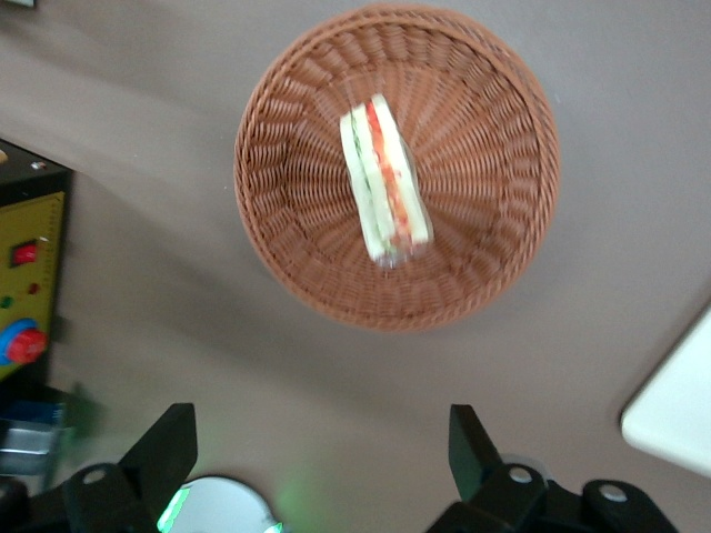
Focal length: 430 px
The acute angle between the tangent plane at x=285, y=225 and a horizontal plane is 58°.
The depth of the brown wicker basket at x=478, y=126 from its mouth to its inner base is 41mm.
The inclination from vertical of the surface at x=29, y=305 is 0°.
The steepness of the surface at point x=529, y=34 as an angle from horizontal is 0°.
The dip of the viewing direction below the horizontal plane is 67°.
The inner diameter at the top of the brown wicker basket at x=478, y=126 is 275mm.
